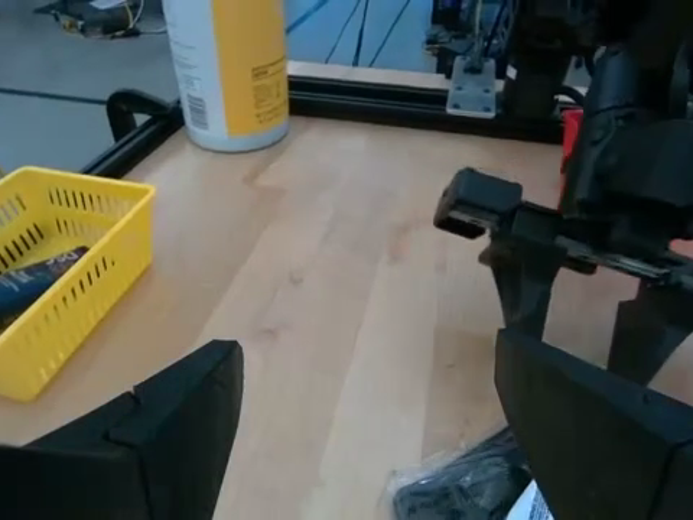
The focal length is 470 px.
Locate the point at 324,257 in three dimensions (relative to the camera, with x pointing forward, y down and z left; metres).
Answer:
(0.345, -0.001, 0.017)

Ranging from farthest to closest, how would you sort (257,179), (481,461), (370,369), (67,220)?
(257,179), (67,220), (370,369), (481,461)

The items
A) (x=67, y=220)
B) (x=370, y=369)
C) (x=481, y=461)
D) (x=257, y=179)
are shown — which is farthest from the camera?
(x=257, y=179)

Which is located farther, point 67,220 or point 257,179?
point 257,179

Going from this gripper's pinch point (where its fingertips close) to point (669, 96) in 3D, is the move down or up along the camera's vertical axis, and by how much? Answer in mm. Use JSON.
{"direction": "up", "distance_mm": 99}

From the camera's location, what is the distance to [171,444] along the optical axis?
66 mm

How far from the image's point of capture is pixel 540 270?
0.238 m

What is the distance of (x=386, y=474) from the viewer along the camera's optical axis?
0.222m

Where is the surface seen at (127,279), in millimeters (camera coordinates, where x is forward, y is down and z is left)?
(303, 13, 146)

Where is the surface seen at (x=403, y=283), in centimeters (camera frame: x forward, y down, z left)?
(32.6, 1.7, -3.9)

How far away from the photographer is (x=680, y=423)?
0.066 meters

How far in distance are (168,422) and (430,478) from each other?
186 mm

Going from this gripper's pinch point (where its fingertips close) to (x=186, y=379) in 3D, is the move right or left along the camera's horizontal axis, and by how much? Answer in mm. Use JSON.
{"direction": "left", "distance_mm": 31}

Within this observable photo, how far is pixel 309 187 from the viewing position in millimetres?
422

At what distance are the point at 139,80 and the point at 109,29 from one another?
53.35 inches

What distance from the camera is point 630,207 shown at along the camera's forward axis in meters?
0.231

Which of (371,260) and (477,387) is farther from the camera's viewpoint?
(371,260)

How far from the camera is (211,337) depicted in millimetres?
283

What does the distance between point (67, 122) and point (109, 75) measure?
74.6 cm

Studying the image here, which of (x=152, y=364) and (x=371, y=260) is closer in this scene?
(x=152, y=364)

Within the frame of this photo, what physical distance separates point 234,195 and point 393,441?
10.11 inches

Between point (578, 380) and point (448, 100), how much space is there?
0.506 meters

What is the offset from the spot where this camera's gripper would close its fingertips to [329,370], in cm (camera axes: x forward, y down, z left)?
(15.9, 4.3, 1.4)

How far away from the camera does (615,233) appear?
23.6cm

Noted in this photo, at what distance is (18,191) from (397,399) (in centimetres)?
29.4

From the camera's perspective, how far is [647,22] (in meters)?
0.223

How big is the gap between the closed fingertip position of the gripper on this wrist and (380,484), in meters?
0.139
